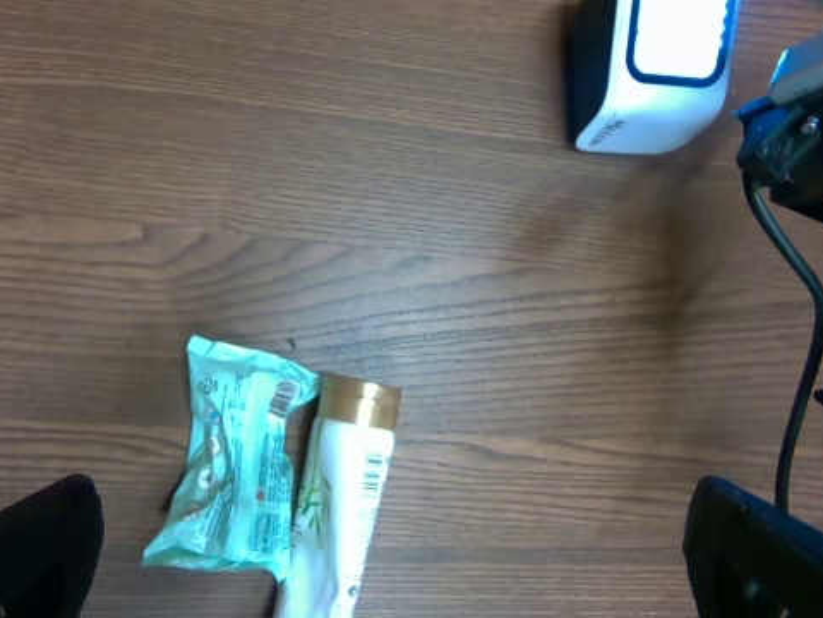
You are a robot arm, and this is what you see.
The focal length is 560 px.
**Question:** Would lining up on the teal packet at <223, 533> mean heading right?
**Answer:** No

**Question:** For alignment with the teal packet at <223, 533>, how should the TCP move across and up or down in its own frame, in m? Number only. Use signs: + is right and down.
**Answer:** [-0.088, 0.170]

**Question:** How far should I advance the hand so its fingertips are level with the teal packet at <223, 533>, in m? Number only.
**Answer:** 0.148

